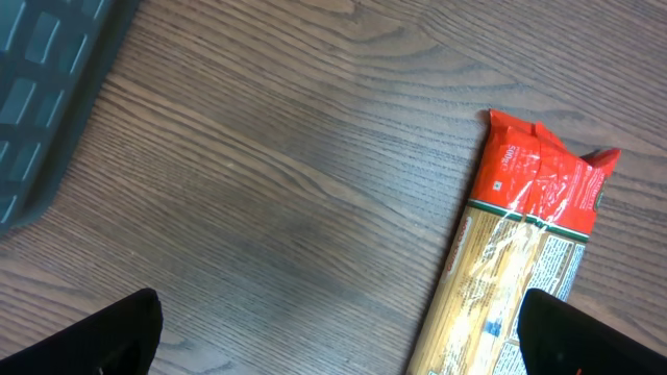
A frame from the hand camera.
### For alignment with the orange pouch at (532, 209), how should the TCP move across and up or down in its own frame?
right: 130 millimetres, down: 38 millimetres

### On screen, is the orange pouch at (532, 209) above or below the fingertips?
above

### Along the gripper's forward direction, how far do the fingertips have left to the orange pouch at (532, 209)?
approximately 122 millimetres

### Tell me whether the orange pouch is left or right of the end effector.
right

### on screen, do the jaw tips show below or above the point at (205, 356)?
above

